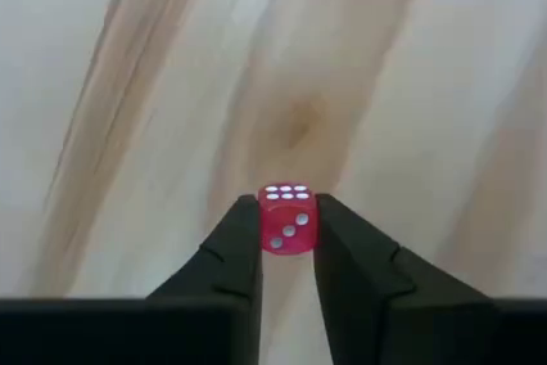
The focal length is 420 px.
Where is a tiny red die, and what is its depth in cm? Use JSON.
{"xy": [289, 211], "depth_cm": 9.4}
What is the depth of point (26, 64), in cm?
12.3
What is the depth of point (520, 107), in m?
0.139
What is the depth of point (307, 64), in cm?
13.1
